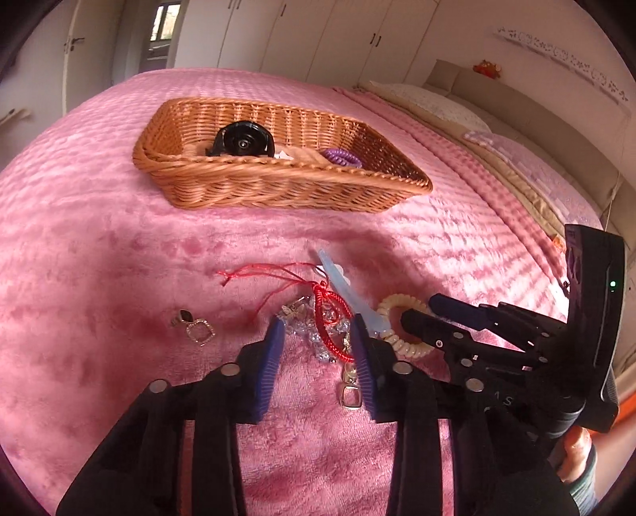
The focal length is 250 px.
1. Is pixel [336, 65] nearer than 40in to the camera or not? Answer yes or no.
no
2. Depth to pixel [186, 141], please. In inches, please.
about 9.6in
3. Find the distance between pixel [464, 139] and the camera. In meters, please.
about 0.761m
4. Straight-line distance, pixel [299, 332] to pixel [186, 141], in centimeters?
about 26.4cm
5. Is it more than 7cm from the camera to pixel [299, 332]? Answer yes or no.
yes
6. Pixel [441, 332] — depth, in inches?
about 5.4in
